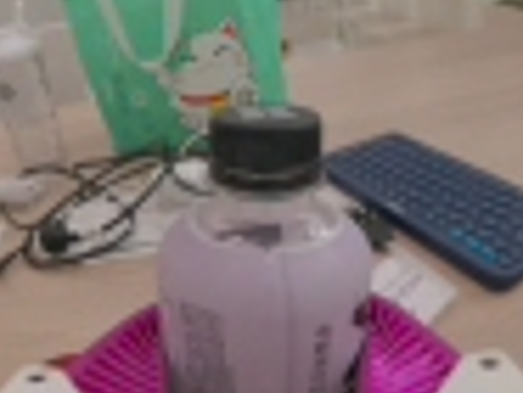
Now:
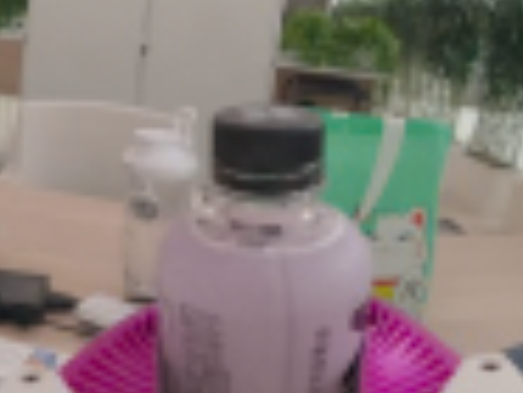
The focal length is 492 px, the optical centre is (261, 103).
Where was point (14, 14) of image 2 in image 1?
out of view
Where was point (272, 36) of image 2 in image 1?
out of view
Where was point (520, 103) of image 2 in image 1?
out of view
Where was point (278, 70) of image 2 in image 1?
out of view
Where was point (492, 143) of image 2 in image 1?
out of view
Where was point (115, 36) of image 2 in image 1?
out of view
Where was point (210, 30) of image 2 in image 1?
out of view
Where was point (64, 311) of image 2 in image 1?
out of view
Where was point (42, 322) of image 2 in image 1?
out of view
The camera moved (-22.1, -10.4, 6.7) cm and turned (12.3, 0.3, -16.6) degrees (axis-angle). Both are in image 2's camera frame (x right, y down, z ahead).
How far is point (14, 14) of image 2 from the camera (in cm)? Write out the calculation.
In image 1: out of view, so can't triangulate
Depth by eye ≈ 304.3 cm
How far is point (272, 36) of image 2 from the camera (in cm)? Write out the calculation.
In image 1: out of view, so can't triangulate
Depth by eye ≈ 300.8 cm
